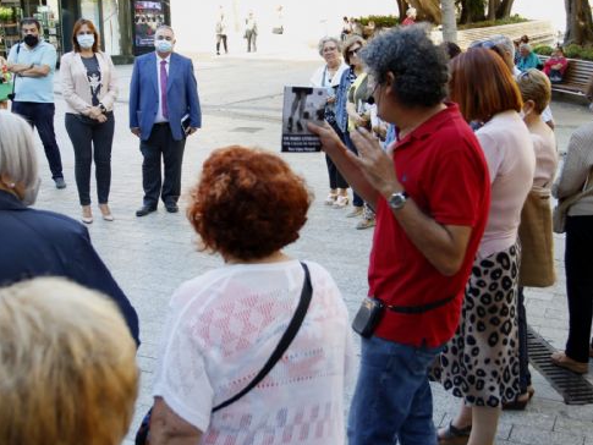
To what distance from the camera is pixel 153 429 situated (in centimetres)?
206

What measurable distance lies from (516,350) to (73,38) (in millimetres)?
5555

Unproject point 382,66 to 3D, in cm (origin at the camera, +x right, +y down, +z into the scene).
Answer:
(28, -52, 264)

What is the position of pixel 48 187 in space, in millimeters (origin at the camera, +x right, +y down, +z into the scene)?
(-2917, -410, 9348)

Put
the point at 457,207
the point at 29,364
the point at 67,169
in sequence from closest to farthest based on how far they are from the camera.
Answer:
the point at 29,364, the point at 457,207, the point at 67,169

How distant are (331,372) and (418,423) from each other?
3.16ft

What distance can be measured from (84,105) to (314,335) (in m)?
5.93

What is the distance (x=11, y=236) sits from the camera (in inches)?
94.0

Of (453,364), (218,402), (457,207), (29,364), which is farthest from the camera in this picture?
(453,364)

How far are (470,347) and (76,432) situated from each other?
7.97 ft

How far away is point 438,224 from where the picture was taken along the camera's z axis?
2.53 m

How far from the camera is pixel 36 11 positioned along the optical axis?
2632cm

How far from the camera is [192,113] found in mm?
8111

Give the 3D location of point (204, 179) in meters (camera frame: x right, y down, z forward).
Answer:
(-0.25, -0.12, 2.19)

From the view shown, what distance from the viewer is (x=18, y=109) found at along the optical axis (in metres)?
9.05

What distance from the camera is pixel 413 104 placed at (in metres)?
2.66

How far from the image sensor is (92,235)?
7450 mm

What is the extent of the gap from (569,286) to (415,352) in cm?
214

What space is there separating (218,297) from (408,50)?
1.10 m

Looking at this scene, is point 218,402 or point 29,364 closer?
point 29,364

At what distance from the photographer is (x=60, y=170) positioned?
30.6ft

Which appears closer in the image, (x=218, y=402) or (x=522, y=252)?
(x=218, y=402)
